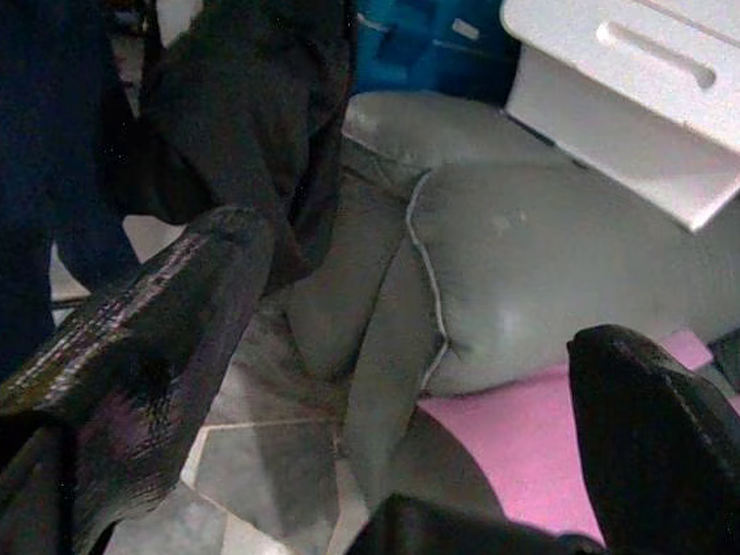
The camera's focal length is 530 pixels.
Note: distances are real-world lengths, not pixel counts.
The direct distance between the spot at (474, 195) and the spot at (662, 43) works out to 24 cm.
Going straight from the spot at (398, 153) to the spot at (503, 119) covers 15 cm.
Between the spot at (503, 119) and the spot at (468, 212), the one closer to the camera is the spot at (468, 212).
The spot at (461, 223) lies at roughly 48 cm from the camera.
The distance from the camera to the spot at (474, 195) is 50 cm.
